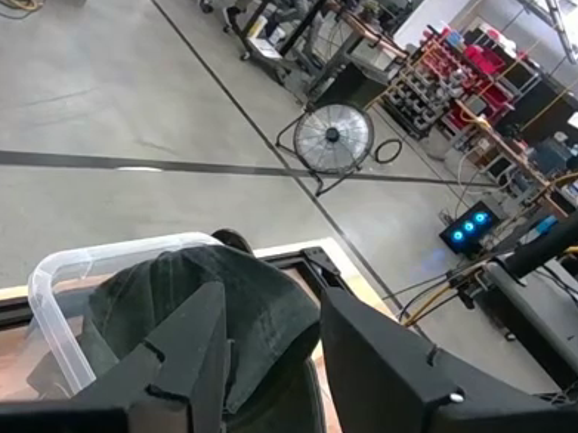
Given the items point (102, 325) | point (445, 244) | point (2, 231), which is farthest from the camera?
point (445, 244)

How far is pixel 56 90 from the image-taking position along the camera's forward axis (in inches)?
77.12

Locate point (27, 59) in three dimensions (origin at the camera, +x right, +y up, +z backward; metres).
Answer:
(-1.144, 0.686, -1.977)

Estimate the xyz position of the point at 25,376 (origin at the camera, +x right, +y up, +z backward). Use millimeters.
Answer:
(-200, -122, -341)

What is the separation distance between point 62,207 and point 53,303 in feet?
4.526

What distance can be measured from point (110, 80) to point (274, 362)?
2288 millimetres

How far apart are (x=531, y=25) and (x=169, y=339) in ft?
17.759

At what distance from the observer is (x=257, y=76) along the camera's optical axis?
12.134 feet

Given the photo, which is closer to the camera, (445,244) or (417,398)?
(417,398)

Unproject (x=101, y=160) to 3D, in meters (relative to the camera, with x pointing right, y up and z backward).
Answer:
(-0.743, 0.221, -1.821)

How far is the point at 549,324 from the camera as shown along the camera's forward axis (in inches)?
35.07

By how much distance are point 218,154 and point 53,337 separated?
2223 mm

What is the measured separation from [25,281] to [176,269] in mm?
1104

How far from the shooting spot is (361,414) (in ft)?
0.272

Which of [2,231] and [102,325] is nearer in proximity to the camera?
[102,325]

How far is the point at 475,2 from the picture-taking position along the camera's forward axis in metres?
4.750

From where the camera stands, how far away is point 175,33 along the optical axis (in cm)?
328.8

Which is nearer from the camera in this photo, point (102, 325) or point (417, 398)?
point (417, 398)

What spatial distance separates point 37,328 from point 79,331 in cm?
2.7

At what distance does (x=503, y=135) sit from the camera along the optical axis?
15.867 feet

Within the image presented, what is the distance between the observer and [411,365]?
0.233ft

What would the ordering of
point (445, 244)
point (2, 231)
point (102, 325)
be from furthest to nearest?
point (445, 244)
point (2, 231)
point (102, 325)

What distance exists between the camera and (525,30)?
4694 mm
